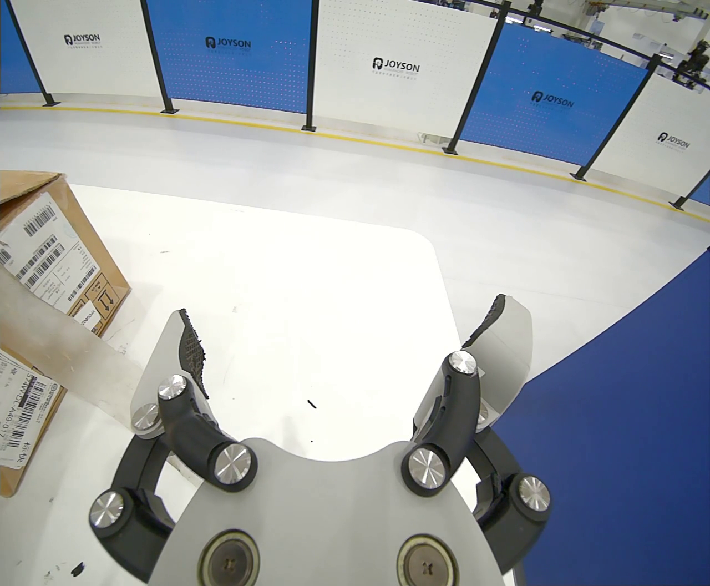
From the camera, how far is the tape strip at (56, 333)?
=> Around 9.0 inches.
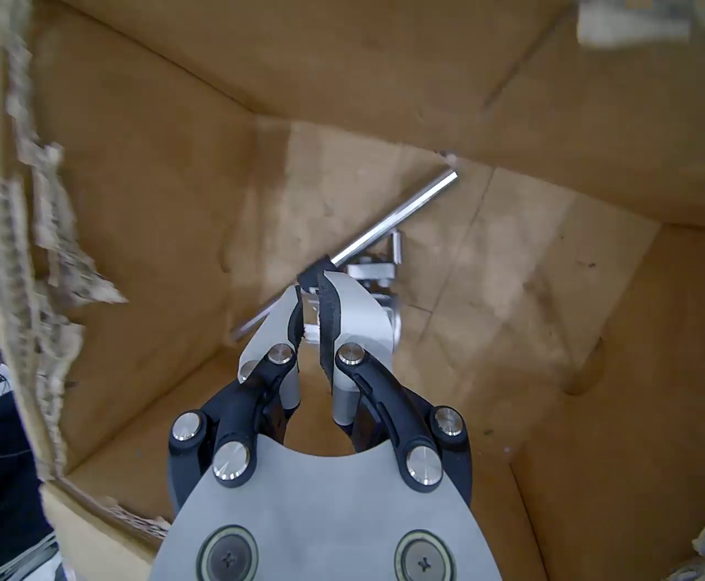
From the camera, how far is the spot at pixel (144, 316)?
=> Around 6.5 inches.
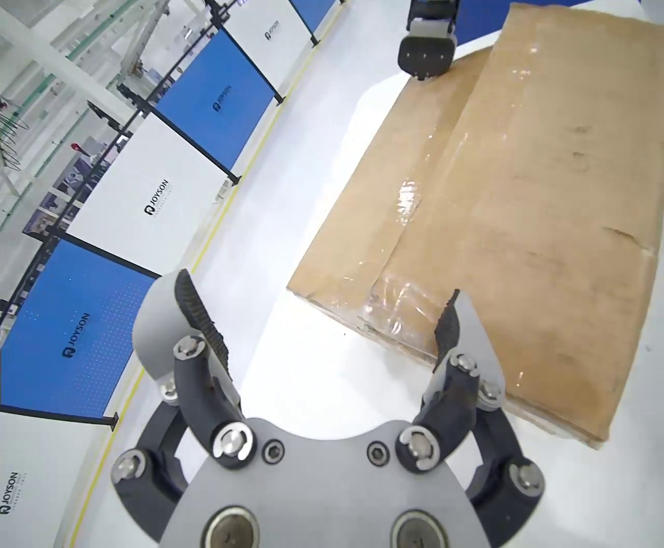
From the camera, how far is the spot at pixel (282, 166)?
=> Around 97.6 inches.
